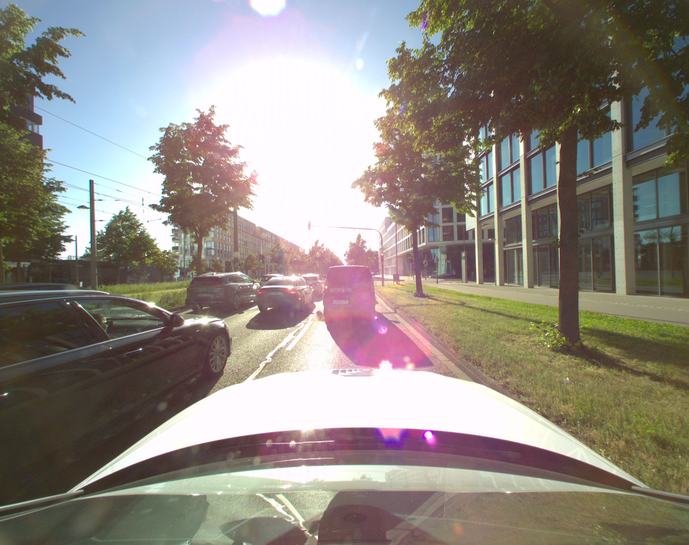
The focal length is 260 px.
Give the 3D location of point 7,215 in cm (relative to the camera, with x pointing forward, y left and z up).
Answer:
(1498, 1983, 319)

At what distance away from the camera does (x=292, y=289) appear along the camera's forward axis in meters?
9.76

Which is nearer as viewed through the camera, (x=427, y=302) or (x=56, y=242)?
(x=427, y=302)

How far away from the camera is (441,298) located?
13.0 metres

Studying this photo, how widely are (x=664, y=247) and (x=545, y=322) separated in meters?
15.7

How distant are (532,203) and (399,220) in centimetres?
1345

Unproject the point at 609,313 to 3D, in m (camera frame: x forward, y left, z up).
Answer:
(8.43, -8.52, -1.38)

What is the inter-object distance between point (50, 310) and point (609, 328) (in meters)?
9.33

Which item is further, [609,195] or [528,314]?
[609,195]

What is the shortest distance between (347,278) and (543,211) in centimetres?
2427

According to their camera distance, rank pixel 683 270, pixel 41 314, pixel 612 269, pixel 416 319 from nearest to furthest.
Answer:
pixel 41 314 → pixel 416 319 → pixel 683 270 → pixel 612 269

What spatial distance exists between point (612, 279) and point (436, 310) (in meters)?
15.4

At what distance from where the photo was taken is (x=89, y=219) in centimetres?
1973

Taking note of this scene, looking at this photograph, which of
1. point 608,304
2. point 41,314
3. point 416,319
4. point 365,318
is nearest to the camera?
point 41,314

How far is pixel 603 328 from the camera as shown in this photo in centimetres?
611

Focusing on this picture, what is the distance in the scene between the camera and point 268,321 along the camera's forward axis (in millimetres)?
8283

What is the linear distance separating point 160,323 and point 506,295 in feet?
57.5

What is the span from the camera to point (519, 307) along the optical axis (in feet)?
31.7

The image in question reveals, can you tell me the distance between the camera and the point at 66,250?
92.3 feet

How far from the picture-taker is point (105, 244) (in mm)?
33451

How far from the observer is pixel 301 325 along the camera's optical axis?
7533 millimetres

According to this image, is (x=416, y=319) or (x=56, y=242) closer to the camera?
(x=416, y=319)

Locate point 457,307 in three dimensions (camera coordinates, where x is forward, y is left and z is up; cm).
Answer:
(977, -411, -136)
